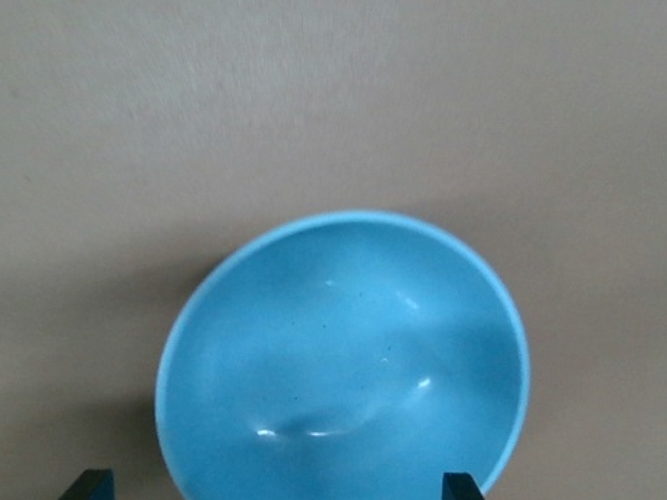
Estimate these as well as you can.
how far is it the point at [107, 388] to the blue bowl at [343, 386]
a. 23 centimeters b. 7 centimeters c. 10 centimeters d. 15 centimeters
c. 10 centimeters
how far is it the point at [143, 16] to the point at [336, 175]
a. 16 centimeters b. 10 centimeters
b. 10 centimeters
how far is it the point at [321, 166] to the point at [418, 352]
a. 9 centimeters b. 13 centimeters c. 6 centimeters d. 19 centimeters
a. 9 centimeters
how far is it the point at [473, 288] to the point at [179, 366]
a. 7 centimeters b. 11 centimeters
b. 11 centimeters
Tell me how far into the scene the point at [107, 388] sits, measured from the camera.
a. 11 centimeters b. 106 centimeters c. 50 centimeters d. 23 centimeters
d. 23 centimeters
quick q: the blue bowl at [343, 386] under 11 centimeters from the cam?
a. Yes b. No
b. No
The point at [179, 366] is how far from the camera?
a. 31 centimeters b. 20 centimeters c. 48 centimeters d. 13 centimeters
b. 20 centimeters
